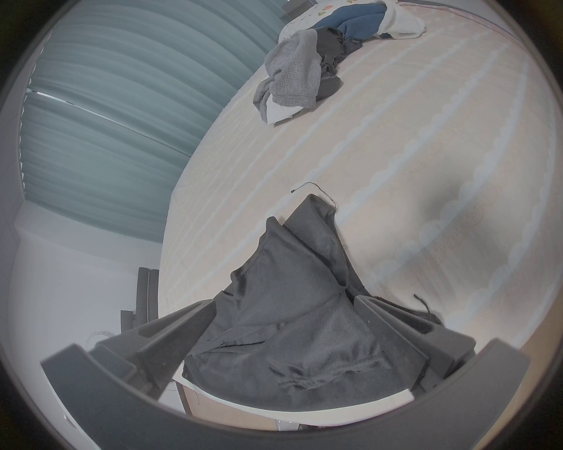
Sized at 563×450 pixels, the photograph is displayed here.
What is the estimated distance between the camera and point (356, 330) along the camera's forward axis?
4.44 inches

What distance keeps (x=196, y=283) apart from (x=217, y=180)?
326 mm

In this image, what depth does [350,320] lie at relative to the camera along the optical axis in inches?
4.71

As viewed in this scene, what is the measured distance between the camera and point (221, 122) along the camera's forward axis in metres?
0.772

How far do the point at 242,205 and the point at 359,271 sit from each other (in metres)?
0.251

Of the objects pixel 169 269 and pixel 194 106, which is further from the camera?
pixel 194 106

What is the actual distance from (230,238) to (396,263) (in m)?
0.286

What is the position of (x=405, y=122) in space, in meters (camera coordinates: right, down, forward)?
(0.156, -0.129, 0.133)

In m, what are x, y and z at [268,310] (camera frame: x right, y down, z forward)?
(-0.017, 0.115, 0.190)

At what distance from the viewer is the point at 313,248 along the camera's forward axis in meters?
0.174

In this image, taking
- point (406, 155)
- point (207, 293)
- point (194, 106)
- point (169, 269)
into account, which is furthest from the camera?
point (194, 106)

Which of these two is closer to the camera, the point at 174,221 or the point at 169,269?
the point at 169,269

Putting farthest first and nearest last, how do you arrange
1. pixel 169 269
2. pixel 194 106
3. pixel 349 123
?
pixel 194 106
pixel 169 269
pixel 349 123

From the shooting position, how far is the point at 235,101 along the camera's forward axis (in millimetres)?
757

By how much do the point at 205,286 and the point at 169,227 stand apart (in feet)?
2.706

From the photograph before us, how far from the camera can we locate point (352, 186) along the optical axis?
0.169 m

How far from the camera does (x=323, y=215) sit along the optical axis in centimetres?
17.1

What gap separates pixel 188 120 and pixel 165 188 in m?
0.870

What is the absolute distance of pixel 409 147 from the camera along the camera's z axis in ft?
0.421

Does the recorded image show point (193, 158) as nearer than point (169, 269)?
No

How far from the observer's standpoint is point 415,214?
0.116 meters

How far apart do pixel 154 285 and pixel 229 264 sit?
2342mm

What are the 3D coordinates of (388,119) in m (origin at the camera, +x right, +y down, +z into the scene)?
(0.142, -0.140, 0.149)
